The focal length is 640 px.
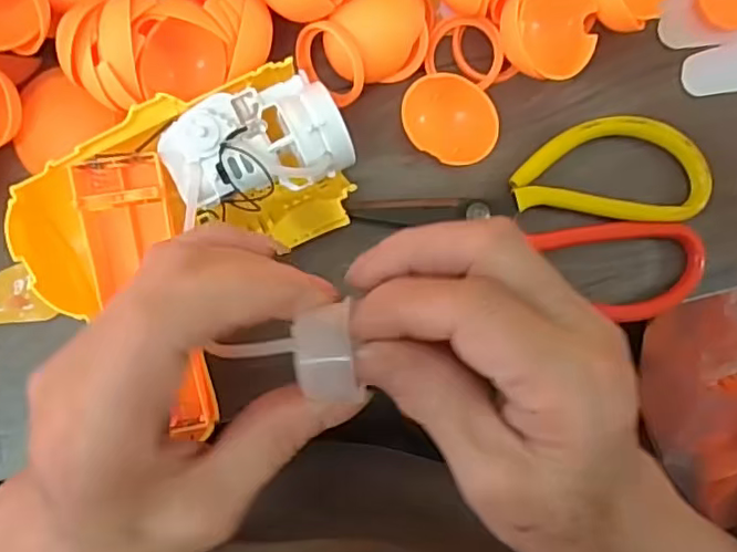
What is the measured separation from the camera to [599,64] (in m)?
0.305

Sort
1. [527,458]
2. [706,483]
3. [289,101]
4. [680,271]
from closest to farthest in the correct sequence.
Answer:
[527,458]
[289,101]
[680,271]
[706,483]

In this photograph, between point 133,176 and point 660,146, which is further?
point 660,146

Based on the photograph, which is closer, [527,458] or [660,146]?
[527,458]

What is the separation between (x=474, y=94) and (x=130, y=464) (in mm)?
208

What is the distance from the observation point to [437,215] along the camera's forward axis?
0.287 metres

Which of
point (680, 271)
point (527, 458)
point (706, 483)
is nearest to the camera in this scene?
point (527, 458)

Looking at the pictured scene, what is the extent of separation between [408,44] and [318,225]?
0.084m

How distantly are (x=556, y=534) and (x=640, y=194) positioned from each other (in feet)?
0.624

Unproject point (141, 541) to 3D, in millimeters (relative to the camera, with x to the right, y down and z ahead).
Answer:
(-61, 71, 165)

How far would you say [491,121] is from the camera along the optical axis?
0.284 metres

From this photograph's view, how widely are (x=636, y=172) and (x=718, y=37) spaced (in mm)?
73

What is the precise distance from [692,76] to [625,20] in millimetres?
56

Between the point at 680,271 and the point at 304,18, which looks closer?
the point at 304,18

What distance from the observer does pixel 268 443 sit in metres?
0.178

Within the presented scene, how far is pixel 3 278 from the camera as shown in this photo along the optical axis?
276 millimetres

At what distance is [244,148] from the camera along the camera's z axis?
249 millimetres

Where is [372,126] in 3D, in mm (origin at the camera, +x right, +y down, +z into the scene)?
(2, -67, 295)

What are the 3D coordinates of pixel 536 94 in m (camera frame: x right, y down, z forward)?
(0.077, -0.083, 0.302)

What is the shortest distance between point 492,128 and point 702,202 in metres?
0.104

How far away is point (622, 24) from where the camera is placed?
28.1cm

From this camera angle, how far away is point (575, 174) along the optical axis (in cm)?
30.7

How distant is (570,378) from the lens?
0.518 feet
